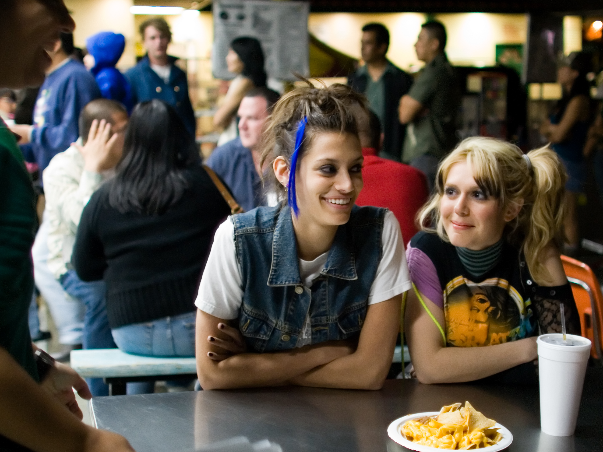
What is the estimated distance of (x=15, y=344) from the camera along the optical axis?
3.95 ft

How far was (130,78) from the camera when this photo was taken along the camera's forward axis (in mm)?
6265

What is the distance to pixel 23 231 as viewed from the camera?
110cm

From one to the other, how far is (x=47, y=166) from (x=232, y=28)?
2188 millimetres

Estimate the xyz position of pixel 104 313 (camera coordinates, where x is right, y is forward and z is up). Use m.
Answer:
(-0.91, 3.69, -0.40)

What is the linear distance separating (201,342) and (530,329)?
947mm

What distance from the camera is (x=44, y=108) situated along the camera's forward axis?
5.04 meters

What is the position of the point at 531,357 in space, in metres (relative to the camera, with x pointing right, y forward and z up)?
(0.61, 2.03, -0.35)

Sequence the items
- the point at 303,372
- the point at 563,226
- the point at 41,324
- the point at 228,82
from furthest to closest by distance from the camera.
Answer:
the point at 228,82 > the point at 41,324 > the point at 563,226 > the point at 303,372

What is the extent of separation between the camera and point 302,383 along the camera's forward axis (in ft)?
6.64

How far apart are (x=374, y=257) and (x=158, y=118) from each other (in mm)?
1563

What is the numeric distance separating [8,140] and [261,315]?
3.40 ft

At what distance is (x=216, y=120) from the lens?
19.4 feet

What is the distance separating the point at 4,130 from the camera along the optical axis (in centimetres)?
113

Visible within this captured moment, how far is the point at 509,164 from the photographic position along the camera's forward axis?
2299mm

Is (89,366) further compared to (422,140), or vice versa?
(422,140)

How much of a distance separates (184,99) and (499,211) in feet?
14.7

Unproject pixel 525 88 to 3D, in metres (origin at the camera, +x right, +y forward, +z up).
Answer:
(3.17, 10.96, 1.95)

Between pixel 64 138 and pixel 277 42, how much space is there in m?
2.28

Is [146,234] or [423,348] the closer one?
[423,348]

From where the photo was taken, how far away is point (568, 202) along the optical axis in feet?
9.29

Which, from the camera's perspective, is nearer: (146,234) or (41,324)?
(146,234)

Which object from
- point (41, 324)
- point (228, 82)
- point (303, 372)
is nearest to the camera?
point (303, 372)
